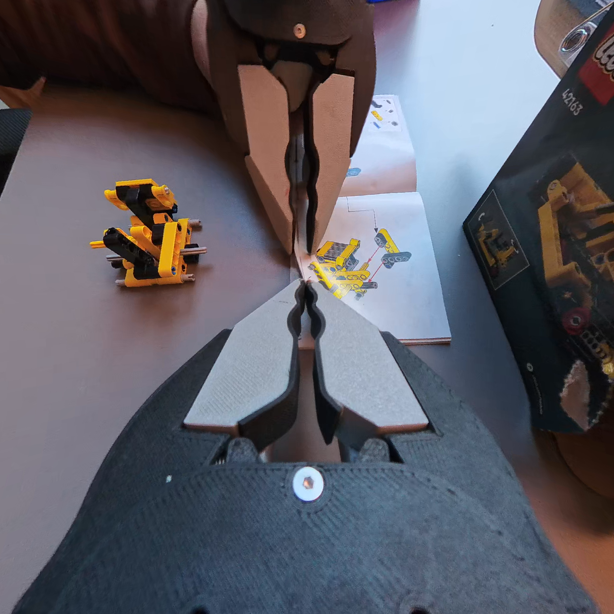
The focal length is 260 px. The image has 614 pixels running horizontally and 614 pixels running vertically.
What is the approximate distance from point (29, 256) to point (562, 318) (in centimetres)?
35.2

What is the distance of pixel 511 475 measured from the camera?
5.5cm

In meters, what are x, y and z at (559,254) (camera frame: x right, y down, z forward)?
(0.116, -0.024, 0.119)

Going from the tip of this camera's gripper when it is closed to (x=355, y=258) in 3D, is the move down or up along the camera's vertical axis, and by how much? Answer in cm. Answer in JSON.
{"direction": "up", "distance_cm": 2.1}

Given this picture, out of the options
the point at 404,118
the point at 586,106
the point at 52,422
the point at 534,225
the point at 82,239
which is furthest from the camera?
the point at 404,118

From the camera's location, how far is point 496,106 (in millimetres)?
233

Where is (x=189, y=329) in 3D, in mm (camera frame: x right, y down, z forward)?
(-80, 16, 175)

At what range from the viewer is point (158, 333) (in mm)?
175

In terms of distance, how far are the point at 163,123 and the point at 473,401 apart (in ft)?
1.140

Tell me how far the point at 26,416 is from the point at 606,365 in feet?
0.994

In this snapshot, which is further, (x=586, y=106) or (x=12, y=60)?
(x=12, y=60)

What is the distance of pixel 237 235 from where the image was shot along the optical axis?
0.655 feet

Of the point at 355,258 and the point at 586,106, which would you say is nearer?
the point at 586,106

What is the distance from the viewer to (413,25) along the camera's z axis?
0.283m

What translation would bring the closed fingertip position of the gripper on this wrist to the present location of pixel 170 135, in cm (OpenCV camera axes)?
(-12.9, -14.9, 9.1)

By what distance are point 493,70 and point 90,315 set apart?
16.29 inches

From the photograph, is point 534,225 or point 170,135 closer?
point 534,225

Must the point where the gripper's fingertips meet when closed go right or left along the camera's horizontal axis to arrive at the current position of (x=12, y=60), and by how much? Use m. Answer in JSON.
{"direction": "left", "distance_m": 0.280}

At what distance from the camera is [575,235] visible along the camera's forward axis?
0.359ft

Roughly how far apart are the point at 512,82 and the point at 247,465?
37.0 centimetres

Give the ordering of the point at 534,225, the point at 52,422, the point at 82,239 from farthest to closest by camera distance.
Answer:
the point at 82,239 → the point at 52,422 → the point at 534,225

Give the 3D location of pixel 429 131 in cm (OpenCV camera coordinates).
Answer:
(10.8, -15.4, 22.6)

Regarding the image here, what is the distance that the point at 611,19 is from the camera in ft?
0.286

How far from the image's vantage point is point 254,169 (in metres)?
0.150

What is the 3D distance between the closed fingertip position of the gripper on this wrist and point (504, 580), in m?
0.130

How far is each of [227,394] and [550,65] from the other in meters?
0.275

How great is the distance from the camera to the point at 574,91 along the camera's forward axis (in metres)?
0.102
